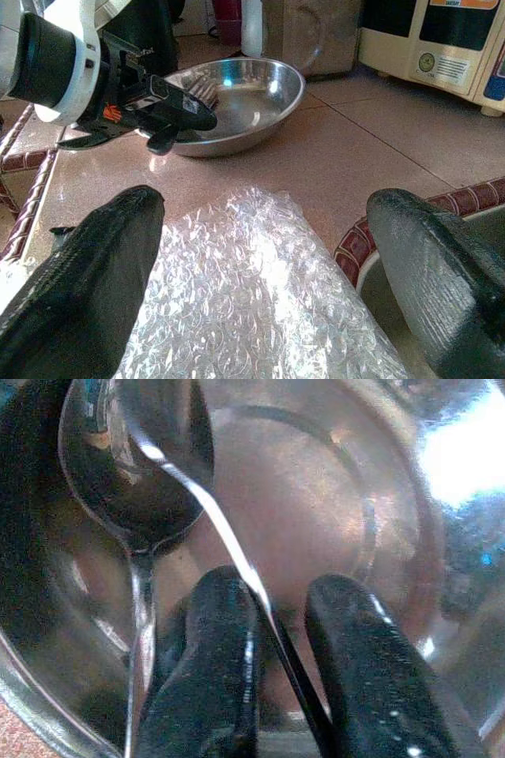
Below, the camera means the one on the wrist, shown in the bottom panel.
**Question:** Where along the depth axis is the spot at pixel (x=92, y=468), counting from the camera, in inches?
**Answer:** ~4.1 in.

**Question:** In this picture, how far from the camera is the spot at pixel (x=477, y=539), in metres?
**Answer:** ~0.149 m.

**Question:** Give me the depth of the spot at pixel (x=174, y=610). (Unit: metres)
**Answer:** ~0.093 m.

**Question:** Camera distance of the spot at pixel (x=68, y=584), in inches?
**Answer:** ~4.1 in.

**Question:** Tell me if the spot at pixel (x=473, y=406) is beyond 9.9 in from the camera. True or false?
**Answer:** False.

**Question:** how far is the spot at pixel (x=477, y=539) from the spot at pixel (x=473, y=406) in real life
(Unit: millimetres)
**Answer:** ~49 mm.

